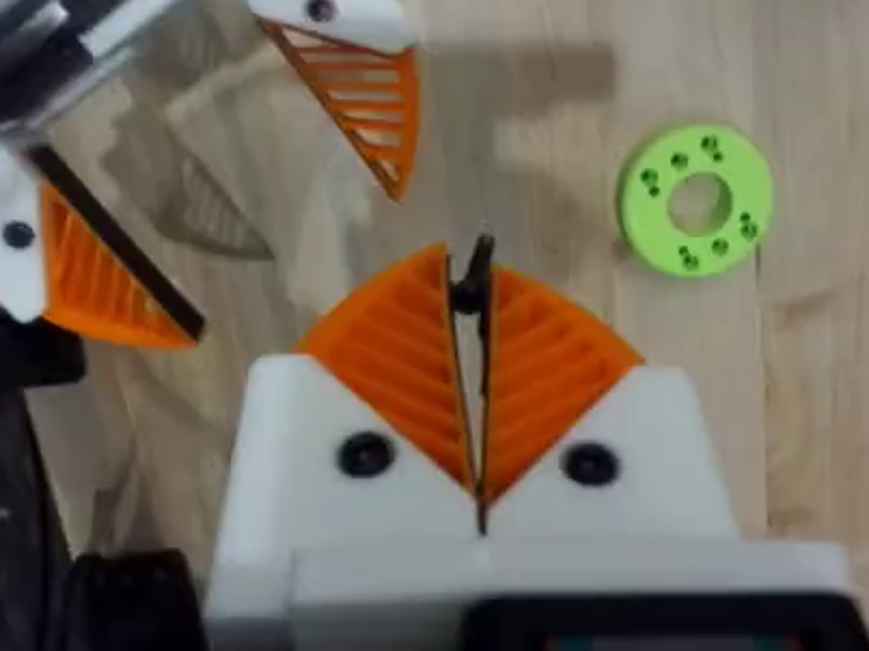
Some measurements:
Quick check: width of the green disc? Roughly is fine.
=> 9 cm.
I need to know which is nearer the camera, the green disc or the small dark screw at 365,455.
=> The small dark screw.
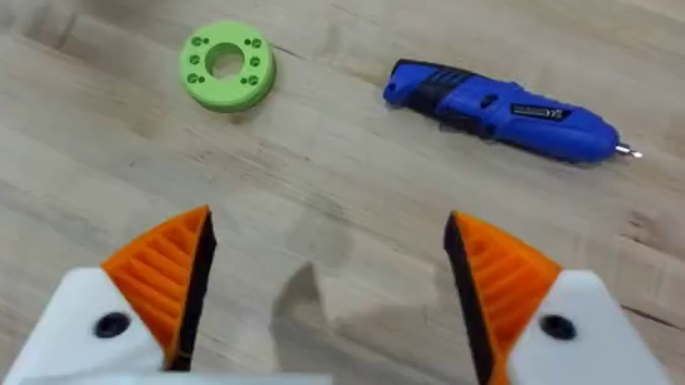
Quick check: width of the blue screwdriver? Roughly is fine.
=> 5 cm.
